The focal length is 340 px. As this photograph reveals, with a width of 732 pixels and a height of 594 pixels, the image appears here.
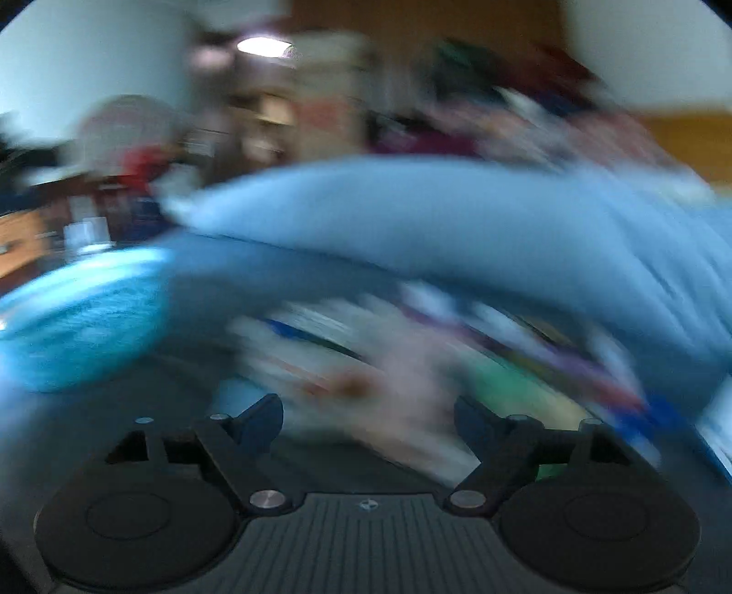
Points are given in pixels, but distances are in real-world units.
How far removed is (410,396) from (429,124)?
5.592 feet

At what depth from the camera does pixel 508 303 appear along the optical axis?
0.515 m

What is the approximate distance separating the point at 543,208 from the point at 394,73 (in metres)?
1.867

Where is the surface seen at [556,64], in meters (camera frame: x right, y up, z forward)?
(0.990, 1.350, 1.224)

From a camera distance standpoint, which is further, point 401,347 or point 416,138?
point 416,138

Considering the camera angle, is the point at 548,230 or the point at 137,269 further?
the point at 548,230

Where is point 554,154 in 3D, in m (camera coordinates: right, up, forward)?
(0.788, 0.694, 1.179)

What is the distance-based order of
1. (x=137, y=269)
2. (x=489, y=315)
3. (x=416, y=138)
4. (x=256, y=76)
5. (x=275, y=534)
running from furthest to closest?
1. (x=256, y=76)
2. (x=416, y=138)
3. (x=489, y=315)
4. (x=137, y=269)
5. (x=275, y=534)

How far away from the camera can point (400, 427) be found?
227 mm

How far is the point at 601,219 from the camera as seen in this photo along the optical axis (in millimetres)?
441

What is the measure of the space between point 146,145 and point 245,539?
2658mm

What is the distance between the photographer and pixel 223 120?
95.76 inches

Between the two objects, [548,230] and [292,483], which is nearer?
[292,483]

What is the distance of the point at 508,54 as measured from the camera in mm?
1520

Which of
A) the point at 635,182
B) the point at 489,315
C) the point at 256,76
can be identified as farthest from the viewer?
the point at 256,76

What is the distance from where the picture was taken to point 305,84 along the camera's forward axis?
5.161 ft

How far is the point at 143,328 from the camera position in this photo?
372mm

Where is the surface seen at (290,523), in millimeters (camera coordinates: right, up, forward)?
(-14, -36, 50)

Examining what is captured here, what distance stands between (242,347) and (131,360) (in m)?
0.161

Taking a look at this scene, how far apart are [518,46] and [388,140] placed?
117.3cm

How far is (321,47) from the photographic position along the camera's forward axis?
56.09 inches

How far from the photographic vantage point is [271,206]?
77.4 cm

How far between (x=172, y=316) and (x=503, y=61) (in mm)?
2030
